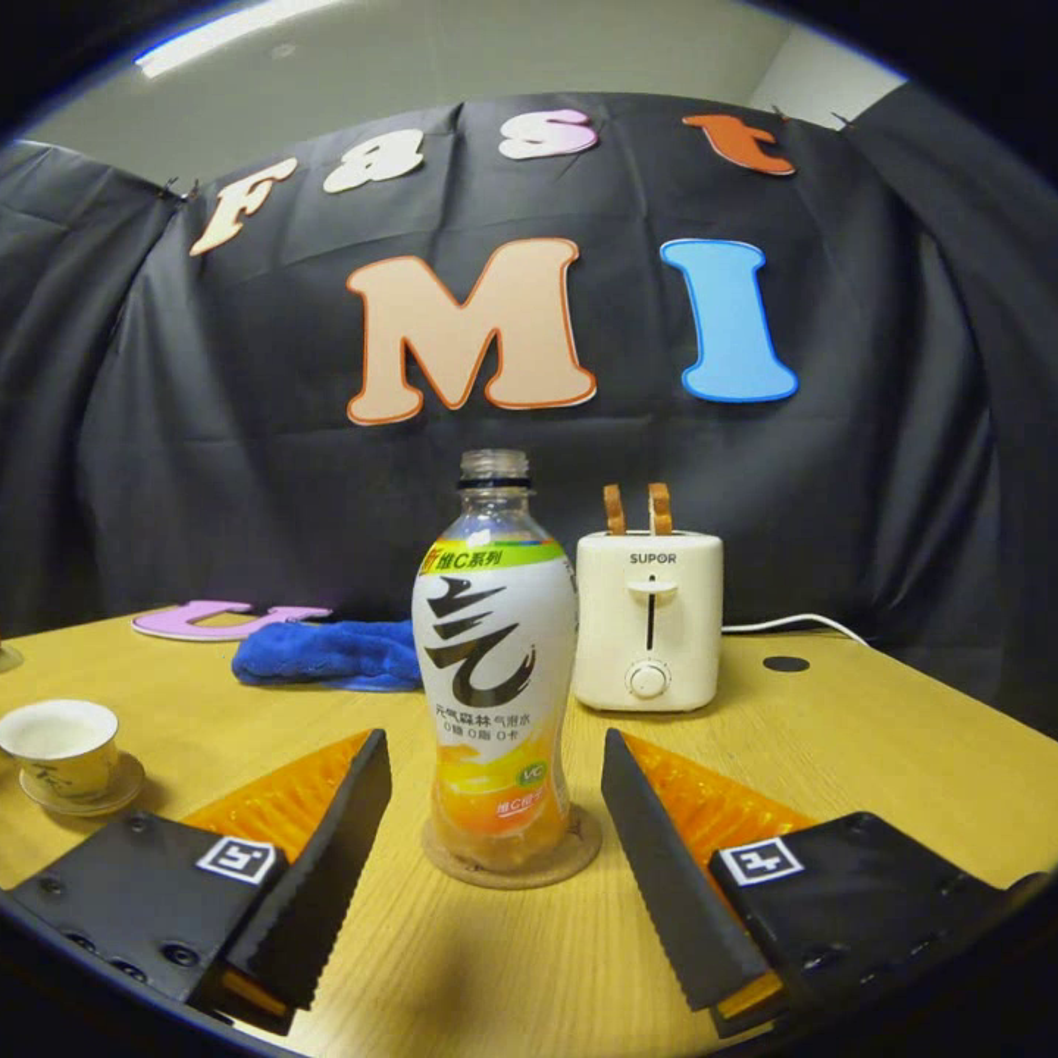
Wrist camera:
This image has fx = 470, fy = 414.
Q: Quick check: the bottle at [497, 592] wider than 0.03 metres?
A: yes
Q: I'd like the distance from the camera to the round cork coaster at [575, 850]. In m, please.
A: 0.196 metres
